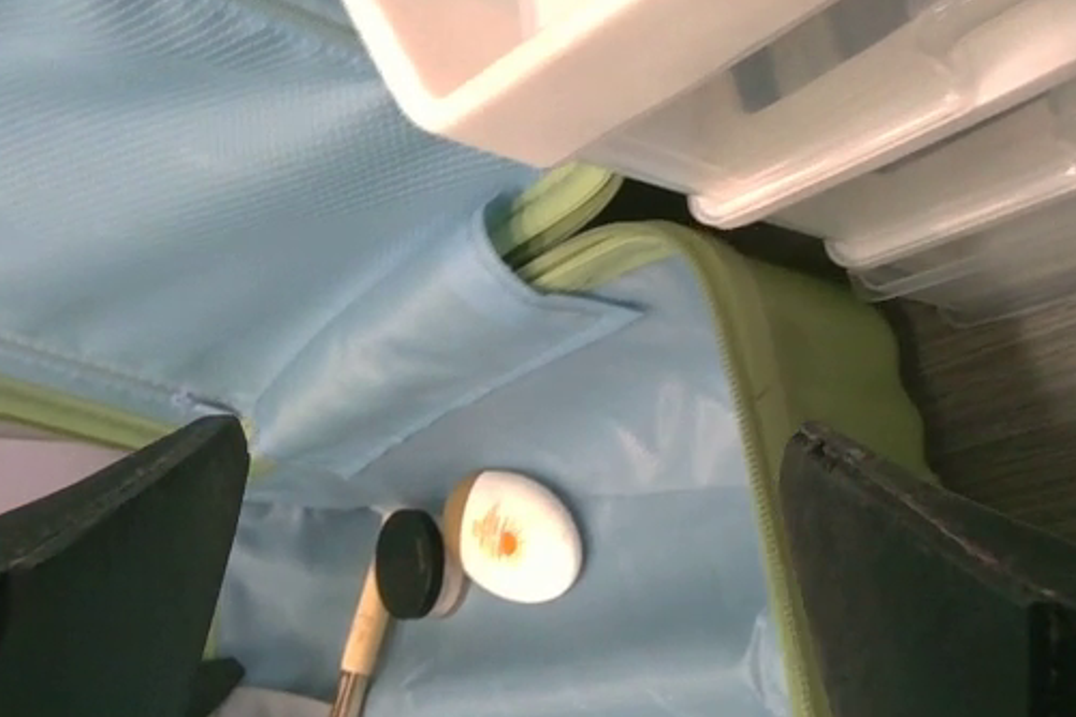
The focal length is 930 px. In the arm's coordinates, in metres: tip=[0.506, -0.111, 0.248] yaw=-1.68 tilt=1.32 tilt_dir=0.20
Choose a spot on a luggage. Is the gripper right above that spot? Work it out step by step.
Luggage: pixel (37, 183)
Where the gripper would land: (1057, 518)
Offset right in the image ~ -0.257 m
Offset up in the image ~ 0.132 m
Image right, in the arm's axes = (cos(yaw), sin(yaw)) = (cos(-1.68), sin(-1.68)) = (-0.109, -0.994)
Image up, in the arm's axes = (-sin(yaw), cos(yaw)) = (0.994, -0.109)
Move = offset right * image right + offset up * image up = -0.257 * (-0.109, -0.994) + 0.132 * (0.994, -0.109) = (0.159, 0.241) m
Goal = tip + move = (0.506, -0.111) + (0.159, 0.241) = (0.665, 0.130) m
Length of the move = sqrt(0.159**2 + 0.241**2) = 0.289 m
Lined up (within 0.02 m)? 0.289 >= 0.02, so no
